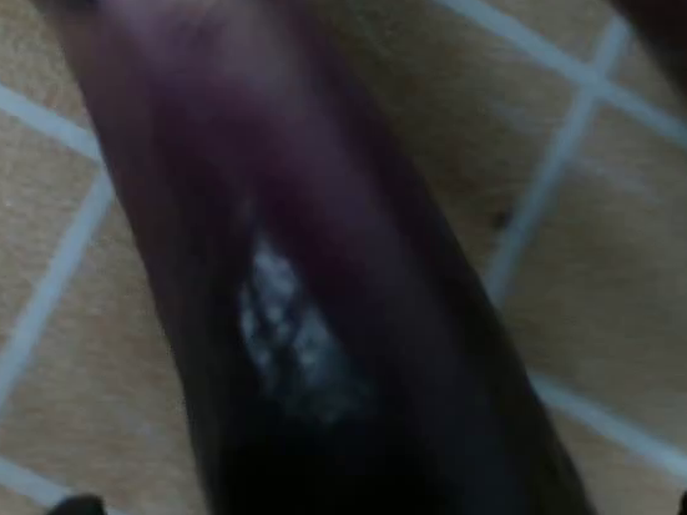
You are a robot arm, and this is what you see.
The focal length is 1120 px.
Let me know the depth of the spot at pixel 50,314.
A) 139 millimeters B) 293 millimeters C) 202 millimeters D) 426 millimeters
A)

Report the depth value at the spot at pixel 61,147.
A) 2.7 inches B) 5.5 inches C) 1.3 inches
B)

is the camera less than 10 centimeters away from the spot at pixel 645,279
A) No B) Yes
A)

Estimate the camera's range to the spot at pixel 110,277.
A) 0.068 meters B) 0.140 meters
B)

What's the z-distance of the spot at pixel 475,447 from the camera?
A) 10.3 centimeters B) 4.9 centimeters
A)

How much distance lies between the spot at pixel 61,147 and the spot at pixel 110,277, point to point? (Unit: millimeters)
17 millimeters

